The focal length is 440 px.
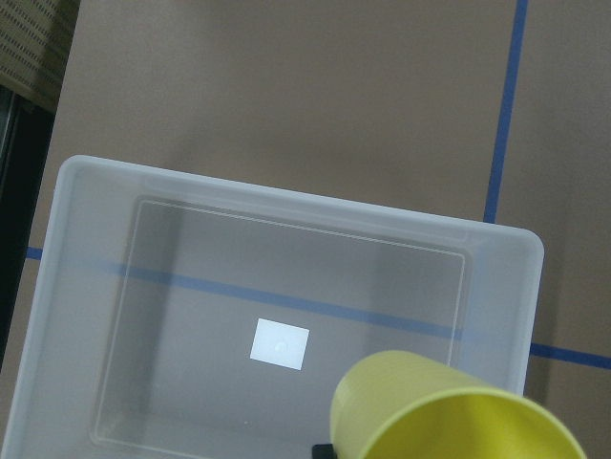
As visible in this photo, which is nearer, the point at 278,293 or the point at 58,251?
the point at 58,251

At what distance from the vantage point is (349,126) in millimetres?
391

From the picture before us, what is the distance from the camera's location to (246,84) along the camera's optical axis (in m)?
0.40

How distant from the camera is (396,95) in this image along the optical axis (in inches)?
15.41

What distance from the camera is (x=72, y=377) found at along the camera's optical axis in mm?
344

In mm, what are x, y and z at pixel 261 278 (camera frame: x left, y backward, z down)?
(39, -384, 40)

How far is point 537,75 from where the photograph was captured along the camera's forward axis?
1.277 feet

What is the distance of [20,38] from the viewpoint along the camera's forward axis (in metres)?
0.92

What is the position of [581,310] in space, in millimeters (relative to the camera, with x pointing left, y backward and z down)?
(-235, -376, 66)

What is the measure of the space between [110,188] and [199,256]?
90mm

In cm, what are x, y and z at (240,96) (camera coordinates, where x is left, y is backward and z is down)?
(5.9, -39.5, -12.1)

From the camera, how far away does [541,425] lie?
187 mm

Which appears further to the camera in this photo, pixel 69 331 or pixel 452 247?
pixel 452 247

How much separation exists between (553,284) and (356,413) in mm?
283

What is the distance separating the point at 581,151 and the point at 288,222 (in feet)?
0.86

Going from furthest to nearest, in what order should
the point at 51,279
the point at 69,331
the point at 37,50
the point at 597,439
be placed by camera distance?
the point at 37,50, the point at 597,439, the point at 69,331, the point at 51,279

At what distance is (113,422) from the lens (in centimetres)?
38.0

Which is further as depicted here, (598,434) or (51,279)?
(598,434)

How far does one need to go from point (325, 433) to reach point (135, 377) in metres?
0.17

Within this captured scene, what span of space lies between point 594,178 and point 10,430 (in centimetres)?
48.2

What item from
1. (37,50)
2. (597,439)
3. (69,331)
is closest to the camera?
(69,331)

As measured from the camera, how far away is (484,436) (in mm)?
199

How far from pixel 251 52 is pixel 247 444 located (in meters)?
0.34
